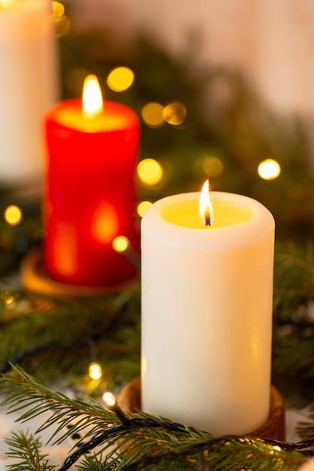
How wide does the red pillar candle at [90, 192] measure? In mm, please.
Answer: 61mm or so.
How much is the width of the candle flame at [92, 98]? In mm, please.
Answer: Maybe 13mm.
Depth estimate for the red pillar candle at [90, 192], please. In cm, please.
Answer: That's 78.3cm.
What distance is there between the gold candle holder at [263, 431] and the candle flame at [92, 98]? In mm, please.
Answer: ~294mm
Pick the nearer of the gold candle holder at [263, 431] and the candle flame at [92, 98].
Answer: The gold candle holder sits closer.
